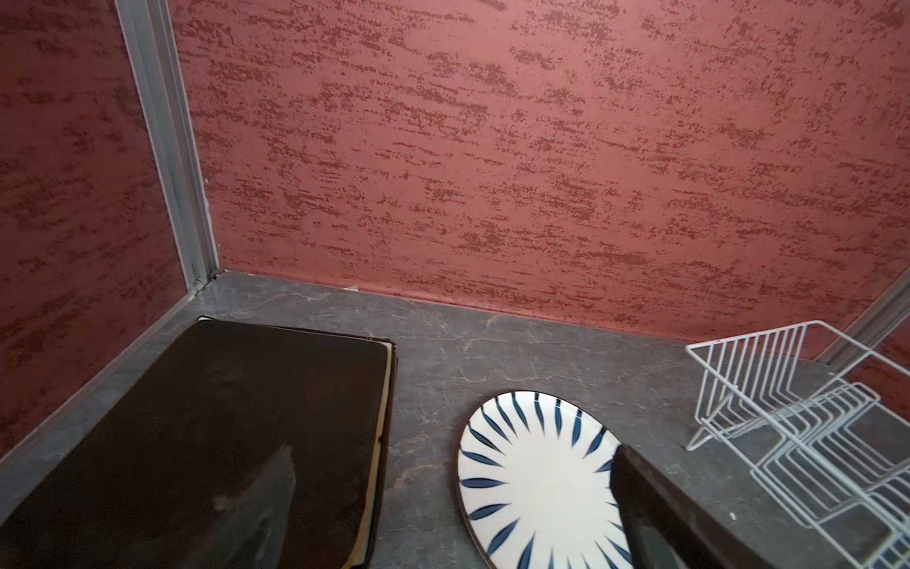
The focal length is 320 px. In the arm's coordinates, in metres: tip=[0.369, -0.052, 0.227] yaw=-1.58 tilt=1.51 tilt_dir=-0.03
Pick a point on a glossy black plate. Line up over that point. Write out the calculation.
Glossy black plate: pixel (196, 419)
Where the gripper would land: below the picture
Gap right in the picture ≈ -0.172 m
Gap up in the picture ≈ 0.117 m
Picture right, in the arm's axes = (cos(yaw), sin(yaw)) = (cos(-1.58), sin(-1.58)) = (-0.009, -1.000)
Picture up, in the arm's axes = (-sin(yaw), cos(yaw)) = (1.000, -0.009)
Move = gap right × picture right + gap up × picture up = -0.172 × (-0.009, -1.000) + 0.117 × (1.000, -0.009) = (0.119, 0.171) m
Goal = tip + move = (0.369, -0.052) + (0.119, 0.171) = (0.488, 0.119) m
Distance to move = √(0.119² + 0.171²) = 0.208 m
Lined up already (within 0.02 m)? 0.208 ≥ 0.02, so no
